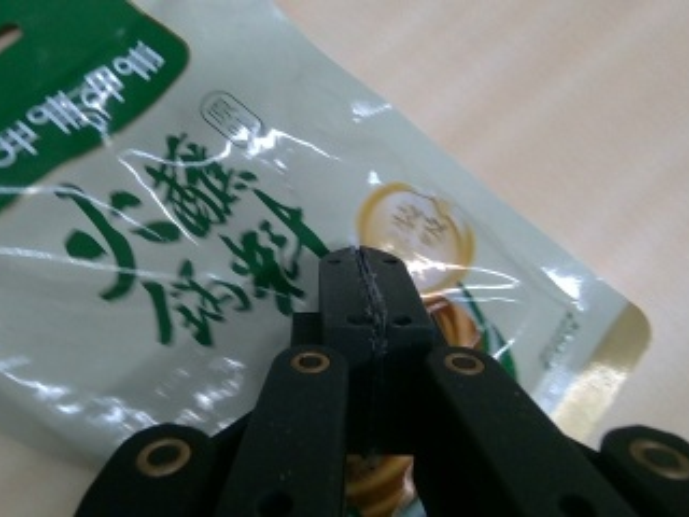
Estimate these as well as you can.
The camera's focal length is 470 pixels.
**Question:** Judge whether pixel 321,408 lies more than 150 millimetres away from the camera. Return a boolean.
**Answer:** false

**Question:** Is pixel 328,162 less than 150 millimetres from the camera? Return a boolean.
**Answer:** true

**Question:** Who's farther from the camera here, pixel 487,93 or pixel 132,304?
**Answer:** pixel 487,93

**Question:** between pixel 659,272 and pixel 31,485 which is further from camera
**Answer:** pixel 659,272

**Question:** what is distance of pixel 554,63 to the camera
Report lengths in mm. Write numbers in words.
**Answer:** one hundred forty-seven millimetres

